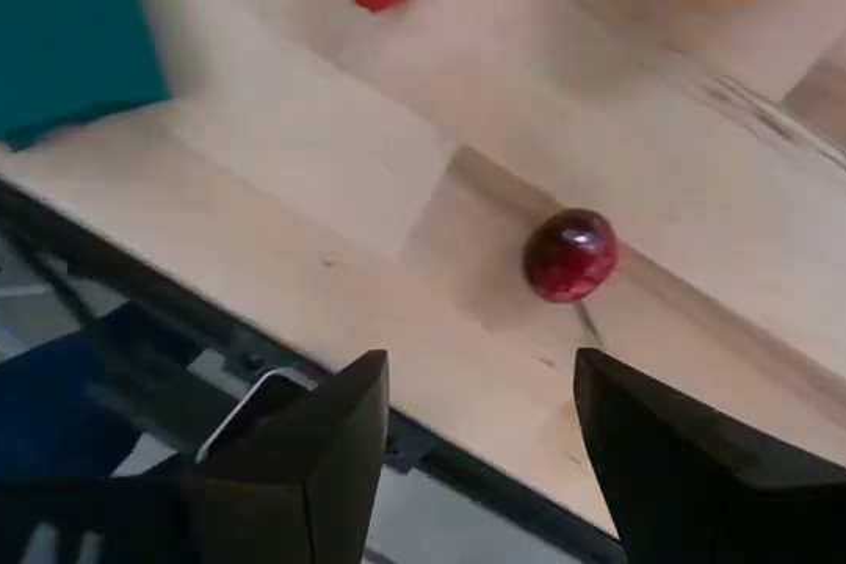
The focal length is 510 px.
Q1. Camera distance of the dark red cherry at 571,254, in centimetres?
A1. 11.8

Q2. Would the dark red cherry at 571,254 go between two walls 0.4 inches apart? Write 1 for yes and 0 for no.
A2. 0

